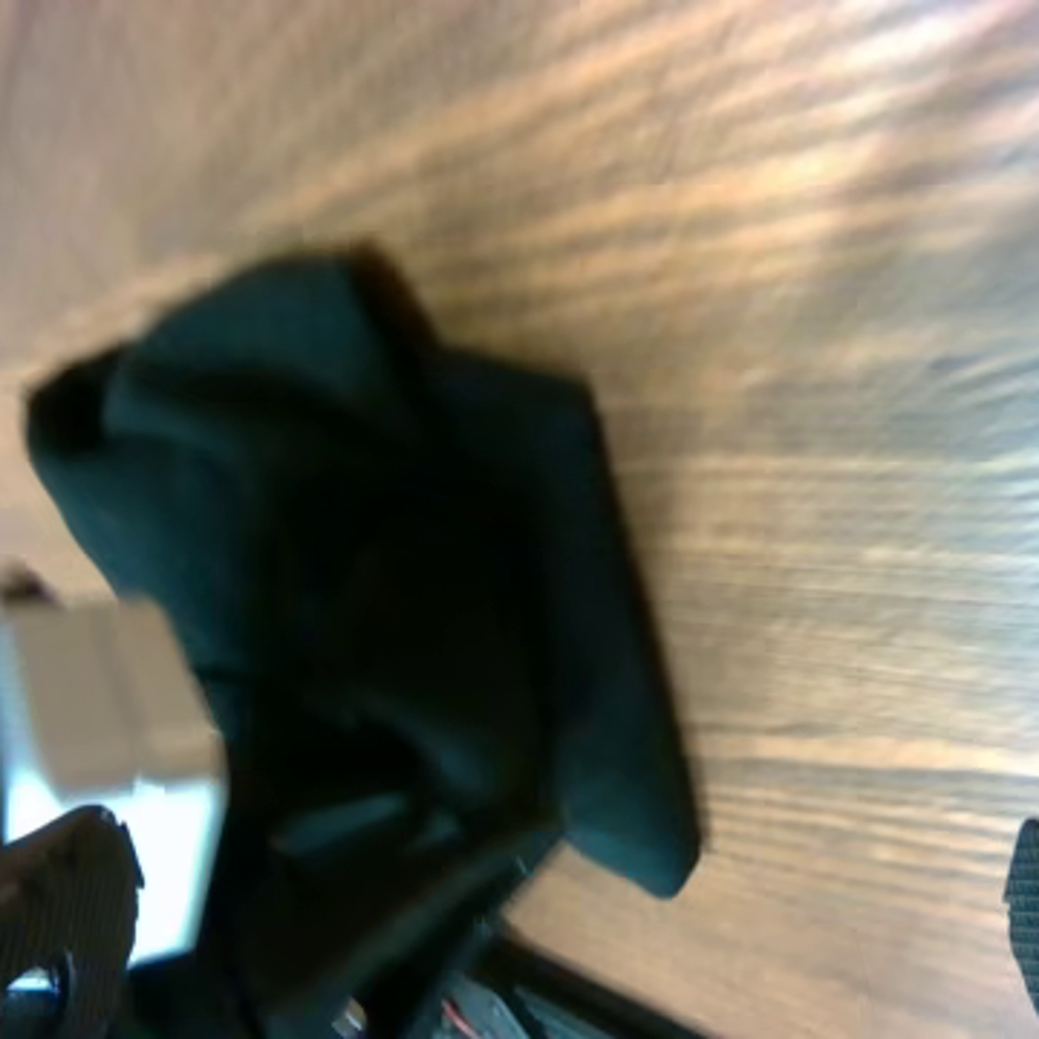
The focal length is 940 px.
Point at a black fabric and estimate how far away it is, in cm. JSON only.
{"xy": [327, 480], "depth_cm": 23.4}
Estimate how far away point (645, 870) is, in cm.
30.0
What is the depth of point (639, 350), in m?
0.19
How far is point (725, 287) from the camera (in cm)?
17.0
